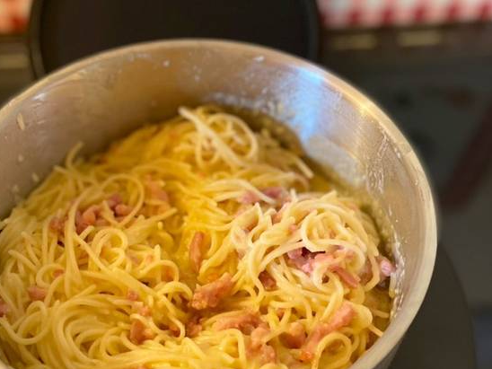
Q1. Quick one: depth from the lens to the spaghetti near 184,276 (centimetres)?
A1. About 50.6 centimetres.

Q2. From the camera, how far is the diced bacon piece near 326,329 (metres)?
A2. About 0.468 metres.

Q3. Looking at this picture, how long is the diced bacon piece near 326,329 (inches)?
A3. About 1.2 inches.

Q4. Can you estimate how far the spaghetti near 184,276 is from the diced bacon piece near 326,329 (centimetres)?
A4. About 7.5 centimetres.

